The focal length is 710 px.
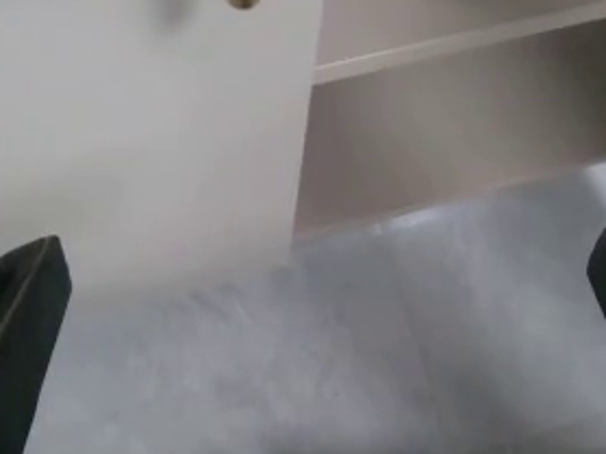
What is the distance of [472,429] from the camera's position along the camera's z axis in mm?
756

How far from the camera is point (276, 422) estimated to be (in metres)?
0.743

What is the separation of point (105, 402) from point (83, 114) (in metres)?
0.487

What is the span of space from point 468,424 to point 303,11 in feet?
1.880

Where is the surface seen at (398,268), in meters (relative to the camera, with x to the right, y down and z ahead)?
(0.107, 0.048, 0.806)

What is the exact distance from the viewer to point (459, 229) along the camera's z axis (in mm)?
827

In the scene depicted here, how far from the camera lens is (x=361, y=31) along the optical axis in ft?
1.273

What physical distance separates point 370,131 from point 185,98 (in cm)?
39.4

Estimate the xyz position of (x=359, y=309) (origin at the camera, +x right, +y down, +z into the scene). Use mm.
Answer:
(62, 93, 788)

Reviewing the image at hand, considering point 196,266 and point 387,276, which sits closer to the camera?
point 196,266

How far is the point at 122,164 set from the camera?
1.253 ft

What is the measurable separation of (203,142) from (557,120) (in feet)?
1.547

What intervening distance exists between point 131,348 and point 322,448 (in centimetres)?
23.0

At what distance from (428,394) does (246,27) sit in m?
0.558

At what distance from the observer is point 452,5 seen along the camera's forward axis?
15.71 inches

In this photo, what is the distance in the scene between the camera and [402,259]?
31.86 inches

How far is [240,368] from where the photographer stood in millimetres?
757

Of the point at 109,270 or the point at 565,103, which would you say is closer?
the point at 109,270

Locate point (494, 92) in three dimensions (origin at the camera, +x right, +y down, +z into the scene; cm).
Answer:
(19.1, -13.4, 73.6)

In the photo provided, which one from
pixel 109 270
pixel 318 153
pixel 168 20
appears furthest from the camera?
pixel 318 153

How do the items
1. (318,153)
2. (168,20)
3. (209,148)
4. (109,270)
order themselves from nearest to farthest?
(168,20) → (209,148) → (109,270) → (318,153)

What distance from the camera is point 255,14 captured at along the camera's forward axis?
29.3 centimetres

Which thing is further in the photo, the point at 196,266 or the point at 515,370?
the point at 515,370
